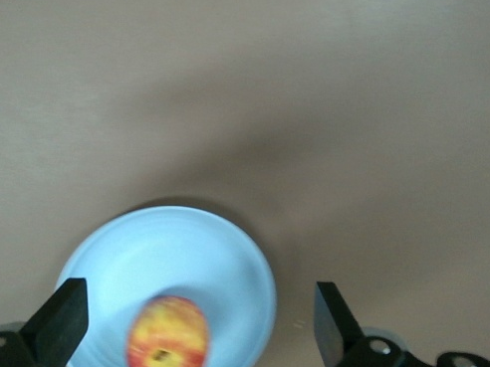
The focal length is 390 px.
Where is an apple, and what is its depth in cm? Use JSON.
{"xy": [167, 343], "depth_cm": 31.9}
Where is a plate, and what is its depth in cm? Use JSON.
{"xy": [174, 248], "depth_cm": 37.1}
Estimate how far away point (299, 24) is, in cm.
36.9
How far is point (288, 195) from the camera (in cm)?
39.0
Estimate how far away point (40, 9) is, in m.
0.33
